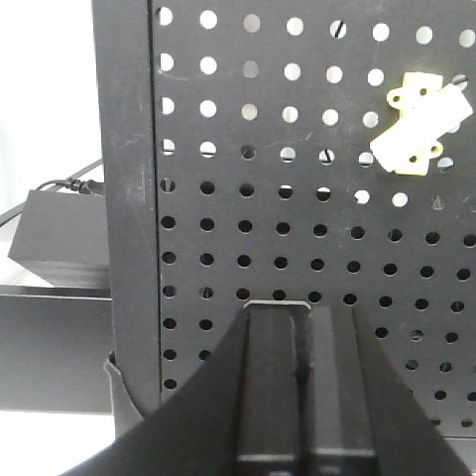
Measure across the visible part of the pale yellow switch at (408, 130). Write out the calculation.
Real span ≈ 3.7 cm
Endpoints: (382, 167), (442, 85)
Span in pixels = √((442 - 382)² + (167 - 85)²) = 102 px
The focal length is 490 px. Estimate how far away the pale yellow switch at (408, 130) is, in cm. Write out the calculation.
Depth = focal length · real span / span in pixels = 490 · 3.7 / 102 = 17.8 cm
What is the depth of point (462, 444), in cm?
23.7
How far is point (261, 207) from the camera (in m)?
0.20
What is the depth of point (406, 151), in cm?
17.3
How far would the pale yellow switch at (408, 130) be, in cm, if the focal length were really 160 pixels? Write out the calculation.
Depth = focal length · real span / span in pixels = 160 · 3.7 / 102 = 5.8 cm
